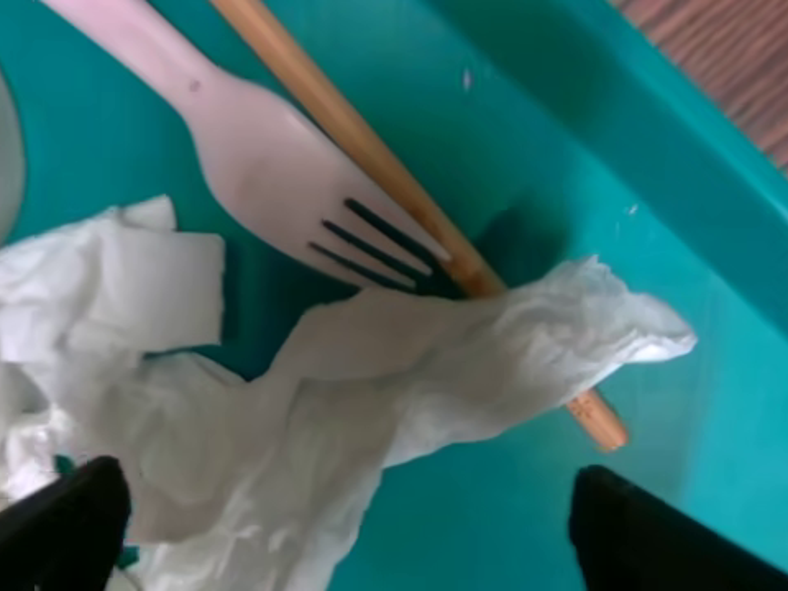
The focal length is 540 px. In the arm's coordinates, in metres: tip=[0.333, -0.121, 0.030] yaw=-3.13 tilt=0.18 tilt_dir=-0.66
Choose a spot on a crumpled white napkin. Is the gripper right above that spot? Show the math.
Crumpled white napkin: pixel (316, 409)
Spot straight below the gripper: (354, 453)
Gap right in the picture ~ -0.009 m
Gap up in the picture ~ 0.006 m
Picture right, in the arm's axes = (cos(yaw), sin(yaw)) = (cos(-3.13), sin(-3.13)) = (-1.000, -0.012)
Picture up, in the arm's axes = (-sin(yaw), cos(yaw)) = (0.012, -1.000)
Move = gap right * picture right + gap up * picture up = -0.009 * (-1.000, -0.012) + 0.006 * (0.012, -1.000) = (0.009, -0.006) m
Goal = tip + move = (0.333, -0.121) + (0.009, -0.006) = (0.342, -0.127) m
Length of the move = sqrt(0.009**2 + (-0.006)**2) = 0.011 m
Lined up (within 0.02 m)? 0.011 < 0.02, so yes
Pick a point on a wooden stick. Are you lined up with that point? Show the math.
Wooden stick: pixel (335, 122)
Spot straight below the gripper: (354, 453)
Gap right in the picture ~ -0.006 m
Gap up in the picture ~ 0.061 m
Picture right, in the arm's axes = (cos(yaw), sin(yaw)) = (cos(-3.13), sin(-3.13)) = (-1.000, -0.012)
Picture up, in the arm's axes = (-sin(yaw), cos(yaw)) = (0.012, -1.000)
Move = gap right * picture right + gap up * picture up = -0.006 * (-1.000, -0.012) + 0.061 * (0.012, -1.000) = (0.007, -0.061) m
Goal = tip + move = (0.333, -0.121) + (0.007, -0.061) = (0.340, -0.182) m
Length of the move = sqrt(0.007**2 + (-0.061)**2) = 0.061 m
Lined up (within 0.02 m)? 0.061 >= 0.02, so no
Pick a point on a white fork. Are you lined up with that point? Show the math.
White fork: pixel (261, 156)
Spot straight below the gripper: (354, 453)
Gap right in the picture ~ -0.019 m
Gap up in the picture ~ 0.055 m
Picture right, in the arm's axes = (cos(yaw), sin(yaw)) = (cos(-3.13), sin(-3.13)) = (-1.000, -0.012)
Picture up, in the arm's axes = (-sin(yaw), cos(yaw)) = (0.012, -1.000)
Move = gap right * picture right + gap up * picture up = -0.019 * (-1.000, -0.012) + 0.055 * (0.012, -1.000) = (0.020, -0.055) m
Goal = tip + move = (0.333, -0.121) + (0.020, -0.055) = (0.353, -0.176) m
Length of the move = sqrt(0.020**2 + (-0.055)**2) = 0.059 m
Lined up (within 0.02 m)? 0.059 >= 0.02, so no
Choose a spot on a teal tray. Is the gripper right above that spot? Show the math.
Teal tray: pixel (693, 281)
Spot straight below the gripper: (354, 453)
Gap right in the picture ~ 0.066 m
Gap up in the picture ~ 0.031 m
Picture right, in the arm's axes = (cos(yaw), sin(yaw)) = (cos(-3.13), sin(-3.13)) = (-1.000, -0.012)
Picture up, in the arm's axes = (-sin(yaw), cos(yaw)) = (0.012, -1.000)
Move = gap right * picture right + gap up * picture up = 0.066 * (-1.000, -0.012) + 0.031 * (0.012, -1.000) = (-0.066, -0.032) m
Goal = tip + move = (0.333, -0.121) + (-0.066, -0.032) = (0.267, -0.153) m
Length of the move = sqrt((-0.066)**2 + (-0.032)**2) = 0.073 m
Lined up (within 0.02 m)? 0.073 >= 0.02, so no
